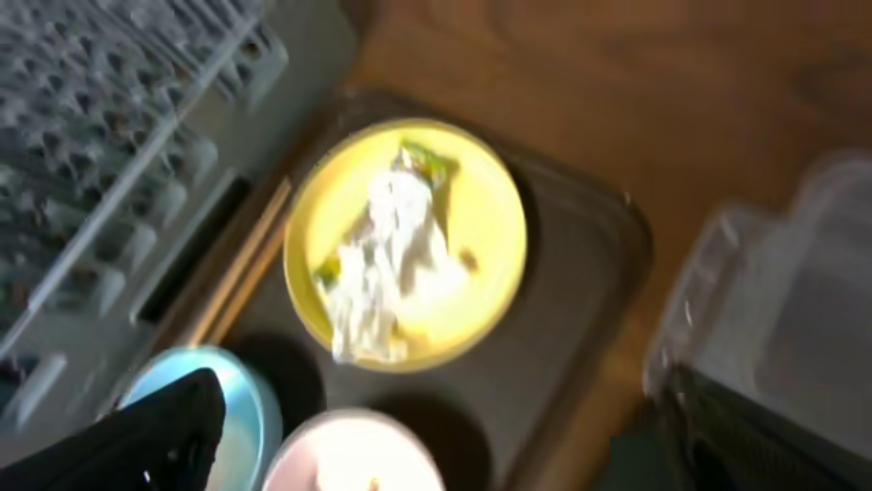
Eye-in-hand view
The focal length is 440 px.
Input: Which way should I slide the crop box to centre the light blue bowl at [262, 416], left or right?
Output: left
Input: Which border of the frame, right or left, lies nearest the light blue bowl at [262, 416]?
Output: left
